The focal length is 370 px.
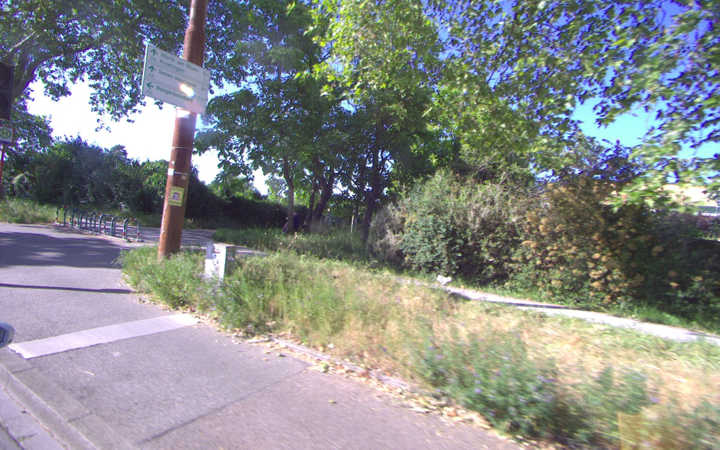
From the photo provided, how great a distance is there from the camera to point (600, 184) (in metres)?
8.68

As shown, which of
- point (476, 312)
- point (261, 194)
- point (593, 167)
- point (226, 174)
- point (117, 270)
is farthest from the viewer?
point (261, 194)

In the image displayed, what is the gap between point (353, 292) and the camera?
5.12 meters

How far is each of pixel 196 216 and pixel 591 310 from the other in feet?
61.8

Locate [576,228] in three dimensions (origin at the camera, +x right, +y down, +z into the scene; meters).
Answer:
(4.71, -0.14, 8.10)

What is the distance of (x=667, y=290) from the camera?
7565mm

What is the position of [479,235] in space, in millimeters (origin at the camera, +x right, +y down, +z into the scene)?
(2890, 3, 9041)

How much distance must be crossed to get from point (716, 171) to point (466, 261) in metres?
5.38

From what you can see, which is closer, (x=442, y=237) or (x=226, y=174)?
(x=442, y=237)

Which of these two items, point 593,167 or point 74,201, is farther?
point 74,201

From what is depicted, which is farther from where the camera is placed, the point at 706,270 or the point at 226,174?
the point at 226,174

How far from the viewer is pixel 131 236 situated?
1294 centimetres

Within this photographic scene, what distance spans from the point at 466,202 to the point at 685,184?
482cm

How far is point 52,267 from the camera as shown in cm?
698

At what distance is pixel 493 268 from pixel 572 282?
1.68 m

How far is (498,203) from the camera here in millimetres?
9090

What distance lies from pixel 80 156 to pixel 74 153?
147cm

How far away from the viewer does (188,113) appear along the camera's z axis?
20.3 ft

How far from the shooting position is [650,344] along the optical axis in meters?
4.72

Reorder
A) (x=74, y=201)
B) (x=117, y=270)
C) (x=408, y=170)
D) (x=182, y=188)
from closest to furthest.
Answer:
(x=182, y=188), (x=117, y=270), (x=408, y=170), (x=74, y=201)

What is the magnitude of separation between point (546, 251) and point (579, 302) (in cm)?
127

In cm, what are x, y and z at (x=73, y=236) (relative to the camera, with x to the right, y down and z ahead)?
(-874, 5, 1122)

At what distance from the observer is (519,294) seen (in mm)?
8352
